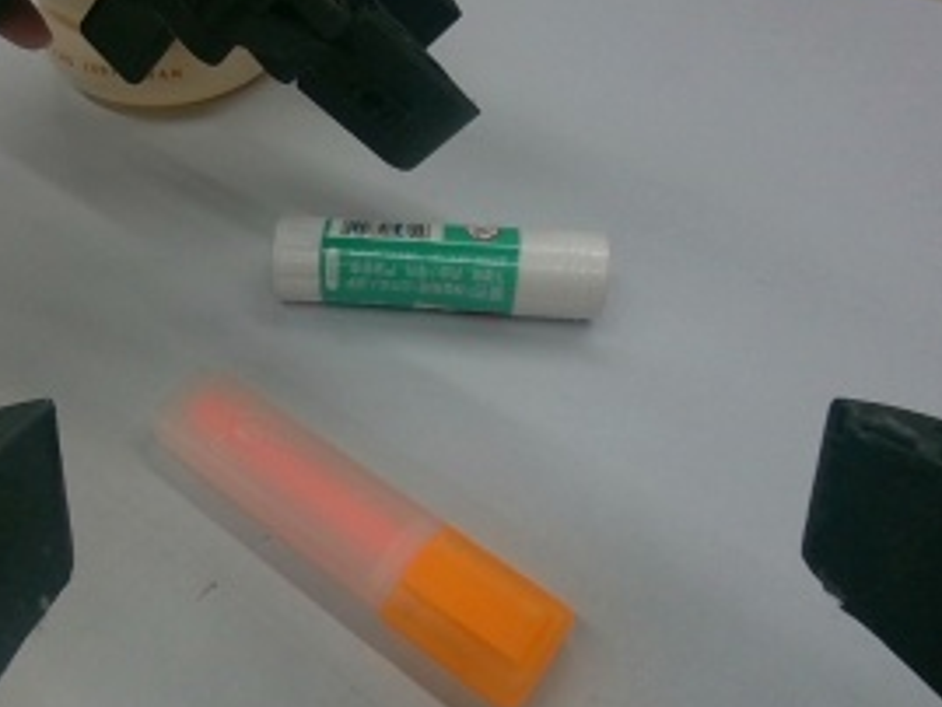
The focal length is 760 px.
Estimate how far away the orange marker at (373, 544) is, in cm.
18.7
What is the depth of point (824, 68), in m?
0.300
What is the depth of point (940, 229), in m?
0.246
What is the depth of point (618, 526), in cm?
19.0
